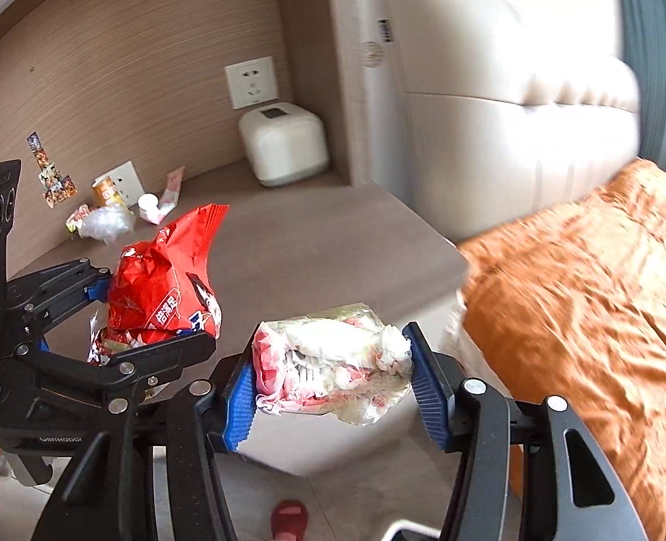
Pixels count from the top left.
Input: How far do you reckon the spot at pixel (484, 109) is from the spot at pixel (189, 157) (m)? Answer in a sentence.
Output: The direct distance between the spot at pixel (484, 109) and the spot at pixel (189, 157) works out to 0.549 m.
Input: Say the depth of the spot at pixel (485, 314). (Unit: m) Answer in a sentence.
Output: The distance between the lens and the spot at pixel (485, 314) is 0.526 m.
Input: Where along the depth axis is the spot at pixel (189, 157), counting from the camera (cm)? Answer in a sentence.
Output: Relative to the camera, the spot at pixel (189, 157) sits at a depth of 46.4 cm.
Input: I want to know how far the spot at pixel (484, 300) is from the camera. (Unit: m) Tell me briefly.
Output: The depth of the spot at pixel (484, 300) is 0.539 m.
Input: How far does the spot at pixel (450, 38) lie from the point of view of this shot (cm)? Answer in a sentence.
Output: The distance from the camera to the spot at pixel (450, 38) is 35.2 cm.
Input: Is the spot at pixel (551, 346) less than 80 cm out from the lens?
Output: Yes.
